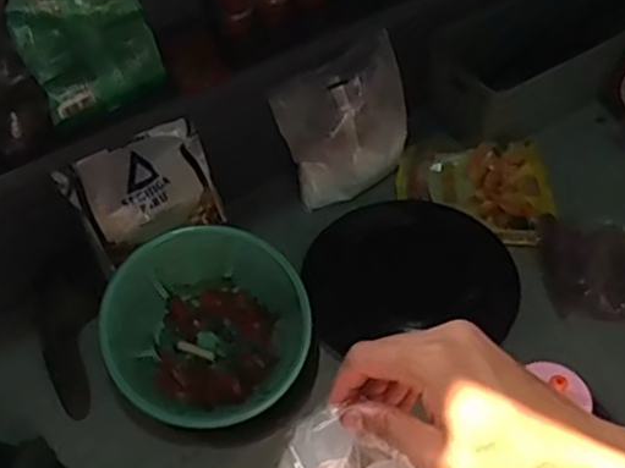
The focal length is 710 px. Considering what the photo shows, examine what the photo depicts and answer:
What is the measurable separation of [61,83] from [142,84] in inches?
2.89

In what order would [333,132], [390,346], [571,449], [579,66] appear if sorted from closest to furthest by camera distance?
[571,449]
[390,346]
[333,132]
[579,66]

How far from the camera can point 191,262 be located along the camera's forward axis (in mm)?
705

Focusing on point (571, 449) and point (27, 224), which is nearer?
point (571, 449)

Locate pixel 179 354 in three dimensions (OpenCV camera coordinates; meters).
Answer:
(-0.133, 0.121, 0.695)

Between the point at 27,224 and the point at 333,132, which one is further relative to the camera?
the point at 333,132

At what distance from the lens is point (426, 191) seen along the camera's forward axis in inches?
33.73

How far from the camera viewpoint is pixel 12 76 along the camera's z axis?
0.557 meters

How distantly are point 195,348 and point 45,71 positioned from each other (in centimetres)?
29.9

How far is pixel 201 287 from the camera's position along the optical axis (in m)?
0.737

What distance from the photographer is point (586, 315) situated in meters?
0.753

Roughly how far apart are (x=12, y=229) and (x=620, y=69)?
757mm

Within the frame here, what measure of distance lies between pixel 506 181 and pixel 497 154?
3.6cm

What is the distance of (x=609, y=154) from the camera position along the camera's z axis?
92.3 cm

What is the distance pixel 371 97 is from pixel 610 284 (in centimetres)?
31.9

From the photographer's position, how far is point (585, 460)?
1.112ft

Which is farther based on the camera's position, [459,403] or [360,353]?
[360,353]

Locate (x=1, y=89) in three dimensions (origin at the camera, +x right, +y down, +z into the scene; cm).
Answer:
(-24.8, -11.5, 54.9)

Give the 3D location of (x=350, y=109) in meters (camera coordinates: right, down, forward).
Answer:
(0.040, -0.136, 0.776)

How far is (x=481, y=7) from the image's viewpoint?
831 mm

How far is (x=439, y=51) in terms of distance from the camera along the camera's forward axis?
87.4 centimetres

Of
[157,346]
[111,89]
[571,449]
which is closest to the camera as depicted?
[571,449]

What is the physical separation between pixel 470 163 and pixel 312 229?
20.8 centimetres
